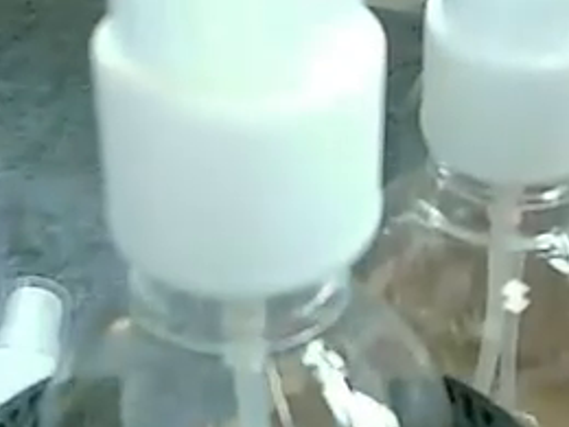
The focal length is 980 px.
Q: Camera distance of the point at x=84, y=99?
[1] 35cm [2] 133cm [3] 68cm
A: [1]
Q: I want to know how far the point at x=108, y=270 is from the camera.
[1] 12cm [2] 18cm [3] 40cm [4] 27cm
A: [4]
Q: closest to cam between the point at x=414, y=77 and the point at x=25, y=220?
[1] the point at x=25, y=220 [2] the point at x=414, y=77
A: [1]
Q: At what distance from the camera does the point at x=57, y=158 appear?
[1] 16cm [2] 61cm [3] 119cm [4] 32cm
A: [4]
